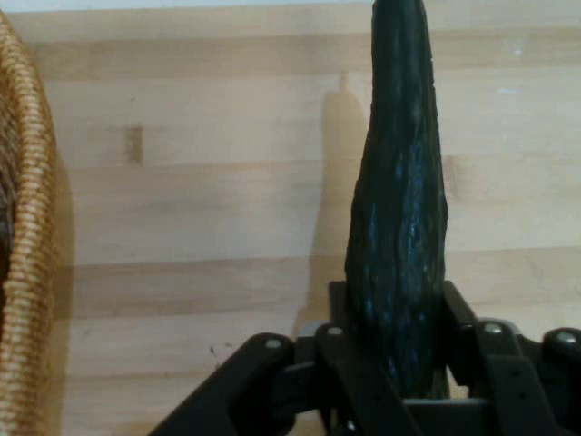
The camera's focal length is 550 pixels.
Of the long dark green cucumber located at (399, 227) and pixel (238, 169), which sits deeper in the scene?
I think pixel (238, 169).
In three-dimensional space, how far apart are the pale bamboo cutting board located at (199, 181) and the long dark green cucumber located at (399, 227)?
13.5 centimetres or so.
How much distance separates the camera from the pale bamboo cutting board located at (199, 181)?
The camera is 26.8 centimetres from the pale bamboo cutting board located at (199, 181).
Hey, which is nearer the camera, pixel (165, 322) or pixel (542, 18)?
It looks like pixel (165, 322) is nearer.
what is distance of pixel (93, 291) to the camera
It's about 24.8 centimetres away.
